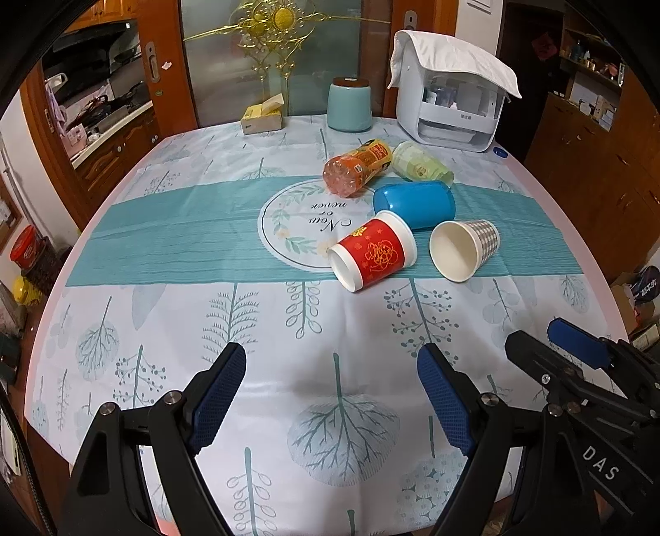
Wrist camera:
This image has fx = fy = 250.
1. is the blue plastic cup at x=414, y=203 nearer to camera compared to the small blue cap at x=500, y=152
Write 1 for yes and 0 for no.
1
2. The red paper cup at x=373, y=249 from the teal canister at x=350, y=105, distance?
About 44.7 centimeters apart.
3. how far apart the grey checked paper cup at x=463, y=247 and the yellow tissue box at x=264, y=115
They're about 54.8 centimeters apart.
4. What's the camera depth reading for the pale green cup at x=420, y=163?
I'd estimate 36.7 centimeters.
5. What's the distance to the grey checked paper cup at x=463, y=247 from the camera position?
The depth is 26.9 centimeters.
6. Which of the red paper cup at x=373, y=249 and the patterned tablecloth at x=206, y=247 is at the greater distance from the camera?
It would be the patterned tablecloth.
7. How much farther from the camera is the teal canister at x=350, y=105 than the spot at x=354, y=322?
Around 22.9 centimeters, I think.
